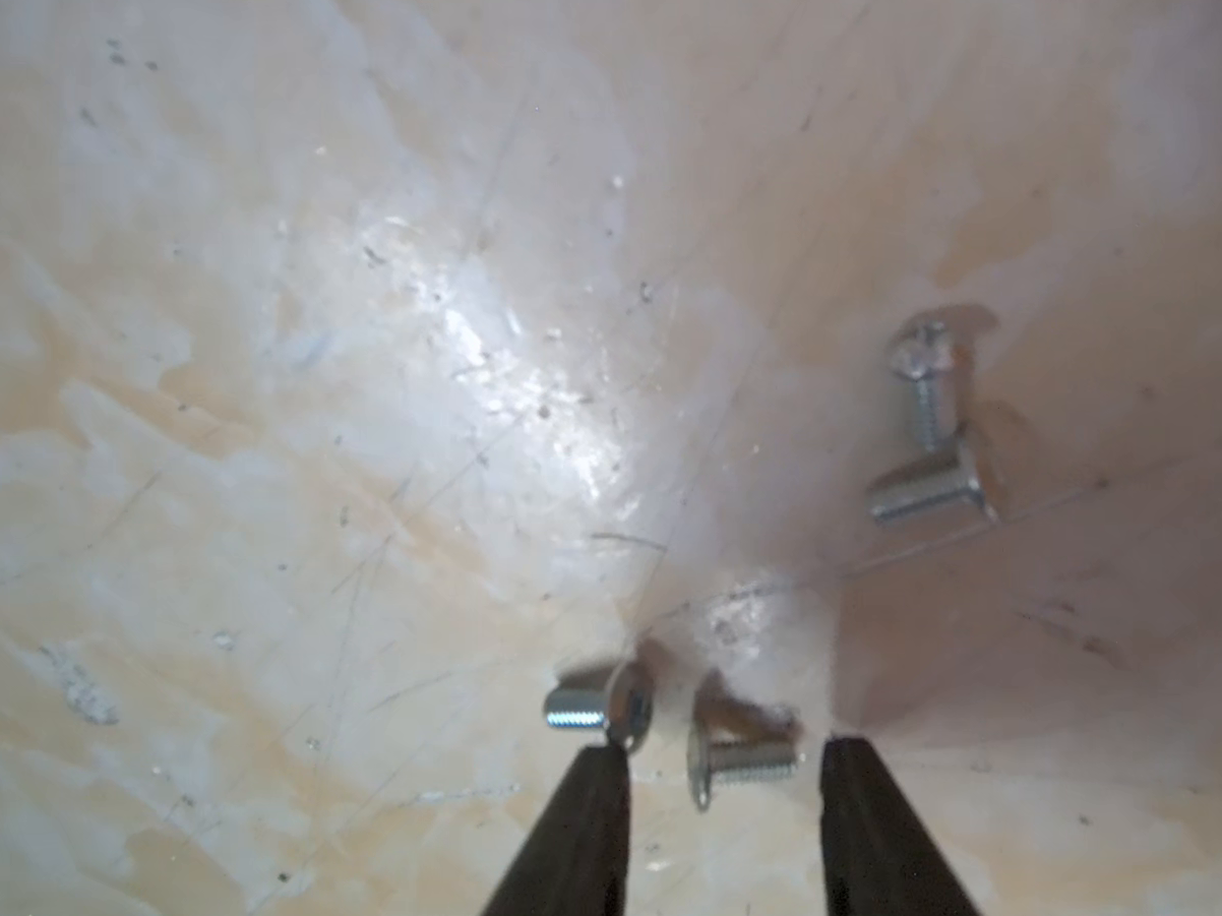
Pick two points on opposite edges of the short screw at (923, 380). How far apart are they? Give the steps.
Physical size ≈ 1.5 cm
Edge pixels: (922, 321), (925, 449)
Apparent size = √((925 − 922)² + (449 − 321)²) = 128 px
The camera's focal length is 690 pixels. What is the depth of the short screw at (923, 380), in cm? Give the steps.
Distance = focal length × physical size / apparent size = 690 × 1.5 / 128 = 8.1 cm
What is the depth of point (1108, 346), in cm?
8.1
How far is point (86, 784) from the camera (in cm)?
12.8
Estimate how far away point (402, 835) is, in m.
0.12
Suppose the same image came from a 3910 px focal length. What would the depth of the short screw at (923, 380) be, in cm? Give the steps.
Distance = focal length × physical size / apparent size = 3910 × 1.5 / 128 = 45.8 cm
